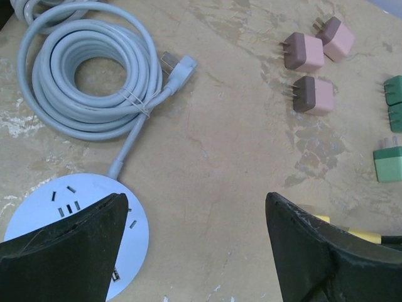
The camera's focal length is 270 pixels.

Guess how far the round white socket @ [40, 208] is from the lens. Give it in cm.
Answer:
21.4cm
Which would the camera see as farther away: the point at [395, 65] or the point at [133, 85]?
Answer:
The point at [395, 65]
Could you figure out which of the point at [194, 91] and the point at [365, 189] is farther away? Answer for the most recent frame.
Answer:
The point at [365, 189]
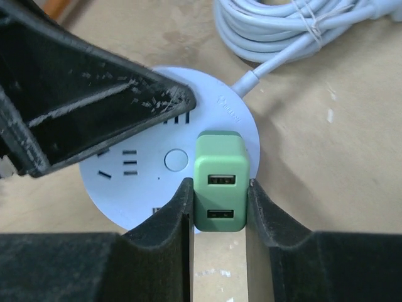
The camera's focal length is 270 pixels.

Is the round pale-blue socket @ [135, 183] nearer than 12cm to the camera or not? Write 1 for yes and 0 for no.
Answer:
0
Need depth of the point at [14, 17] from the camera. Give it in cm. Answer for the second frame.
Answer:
11.3cm
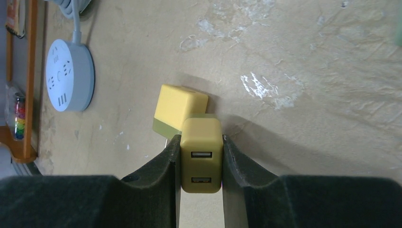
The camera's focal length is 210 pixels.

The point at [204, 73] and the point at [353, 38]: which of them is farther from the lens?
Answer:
The point at [204, 73]
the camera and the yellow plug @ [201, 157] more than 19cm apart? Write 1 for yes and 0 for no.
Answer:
0
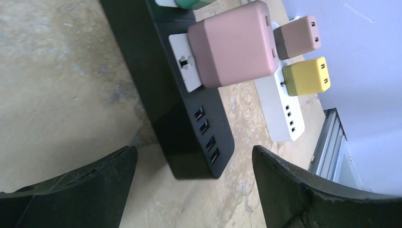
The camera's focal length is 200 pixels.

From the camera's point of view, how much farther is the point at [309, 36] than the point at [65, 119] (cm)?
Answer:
10.6cm
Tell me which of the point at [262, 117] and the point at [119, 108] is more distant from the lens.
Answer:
The point at [262, 117]
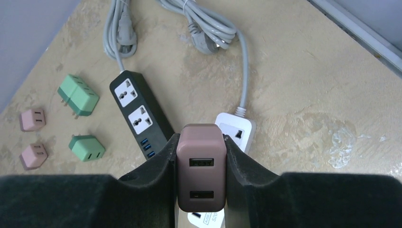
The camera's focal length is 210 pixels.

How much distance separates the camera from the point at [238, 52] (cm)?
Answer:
29.7cm
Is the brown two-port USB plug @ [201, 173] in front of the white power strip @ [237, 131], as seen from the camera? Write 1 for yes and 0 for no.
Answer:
1
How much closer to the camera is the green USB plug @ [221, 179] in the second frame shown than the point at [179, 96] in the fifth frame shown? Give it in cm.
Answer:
20.8cm
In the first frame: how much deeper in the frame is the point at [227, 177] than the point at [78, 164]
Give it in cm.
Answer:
4.5cm
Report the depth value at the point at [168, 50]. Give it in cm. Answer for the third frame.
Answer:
20.8cm
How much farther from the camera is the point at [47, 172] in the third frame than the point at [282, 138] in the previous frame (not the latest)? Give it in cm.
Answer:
17.9cm
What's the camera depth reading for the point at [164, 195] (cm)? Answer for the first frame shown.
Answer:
27.5cm
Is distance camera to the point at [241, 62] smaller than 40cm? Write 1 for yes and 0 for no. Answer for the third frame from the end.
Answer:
1
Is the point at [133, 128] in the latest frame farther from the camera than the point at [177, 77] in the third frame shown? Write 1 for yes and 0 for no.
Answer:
1
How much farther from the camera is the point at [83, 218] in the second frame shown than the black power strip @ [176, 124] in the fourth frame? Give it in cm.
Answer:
13.8cm
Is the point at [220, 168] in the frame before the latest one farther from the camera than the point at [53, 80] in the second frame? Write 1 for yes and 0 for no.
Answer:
1
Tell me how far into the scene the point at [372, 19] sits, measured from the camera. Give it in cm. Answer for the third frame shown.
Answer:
11.3cm
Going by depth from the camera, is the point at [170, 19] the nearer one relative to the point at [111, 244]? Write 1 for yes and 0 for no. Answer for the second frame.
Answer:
0
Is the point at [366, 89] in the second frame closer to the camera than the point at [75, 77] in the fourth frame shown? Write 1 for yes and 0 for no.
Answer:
0
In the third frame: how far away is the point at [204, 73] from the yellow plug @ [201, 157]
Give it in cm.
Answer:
8.9cm
